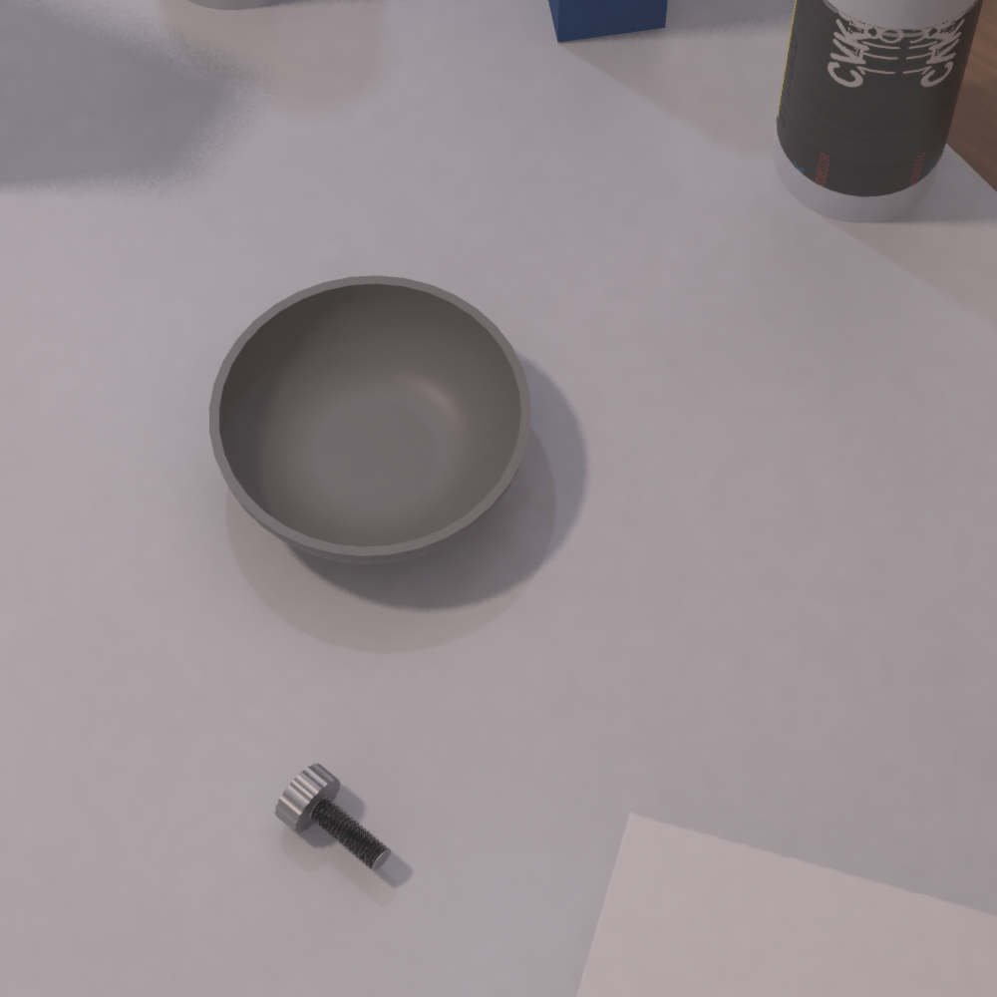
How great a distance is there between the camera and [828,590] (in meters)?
0.768

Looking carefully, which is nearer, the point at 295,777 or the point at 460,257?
the point at 295,777

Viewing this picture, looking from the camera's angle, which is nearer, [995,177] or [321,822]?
[321,822]

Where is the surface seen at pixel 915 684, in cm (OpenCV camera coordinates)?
(12.3, 5.5, 75.3)

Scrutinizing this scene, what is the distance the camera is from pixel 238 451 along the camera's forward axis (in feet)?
2.531

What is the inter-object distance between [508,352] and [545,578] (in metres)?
0.069

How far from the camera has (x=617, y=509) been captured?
2.561 ft

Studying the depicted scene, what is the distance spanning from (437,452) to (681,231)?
11.4cm

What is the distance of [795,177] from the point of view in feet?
2.708

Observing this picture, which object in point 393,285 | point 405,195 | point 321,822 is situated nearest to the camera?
point 321,822

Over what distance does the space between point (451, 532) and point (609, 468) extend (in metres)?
0.068

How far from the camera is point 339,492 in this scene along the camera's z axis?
2.555 feet

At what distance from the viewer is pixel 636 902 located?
2.208 feet

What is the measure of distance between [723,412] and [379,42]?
181 millimetres

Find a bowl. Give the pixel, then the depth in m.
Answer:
(370, 419), 0.791 m

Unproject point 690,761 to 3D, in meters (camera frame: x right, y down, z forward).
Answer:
(0.056, 0.076, 0.742)

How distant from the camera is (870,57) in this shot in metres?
0.754

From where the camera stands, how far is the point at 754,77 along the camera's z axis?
85.6 centimetres
